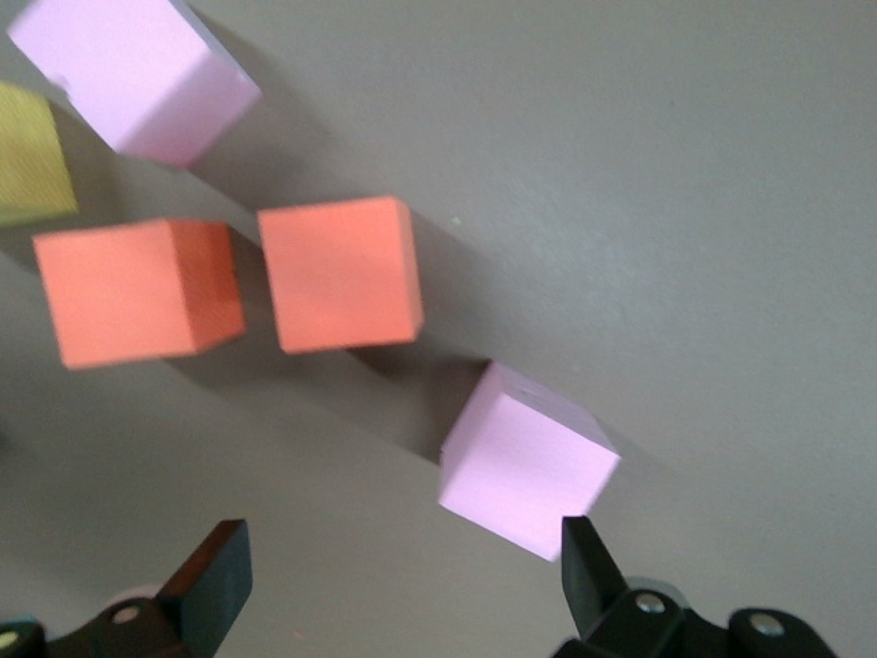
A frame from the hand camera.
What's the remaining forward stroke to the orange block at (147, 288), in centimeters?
8.1

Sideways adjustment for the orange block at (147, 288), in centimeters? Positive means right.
-12.0

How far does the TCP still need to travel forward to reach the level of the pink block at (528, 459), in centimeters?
7.2

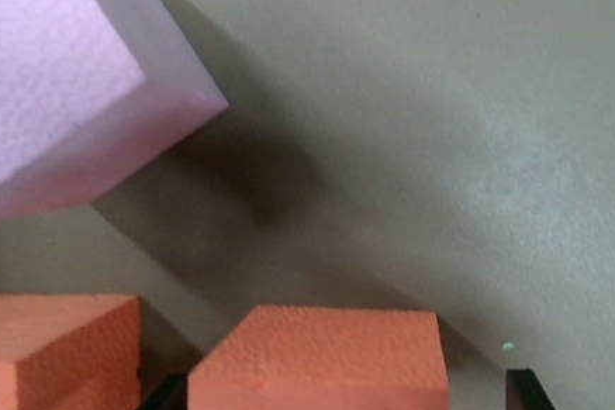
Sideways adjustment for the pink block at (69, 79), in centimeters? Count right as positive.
-5.9

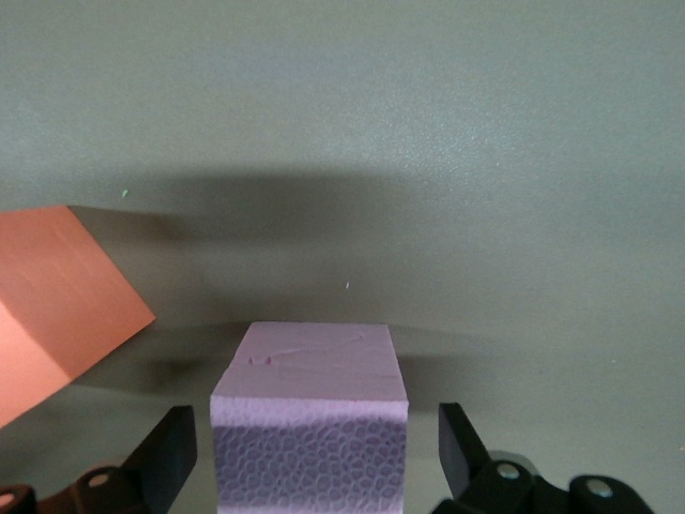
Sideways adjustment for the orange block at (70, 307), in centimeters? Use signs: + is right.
-8.9

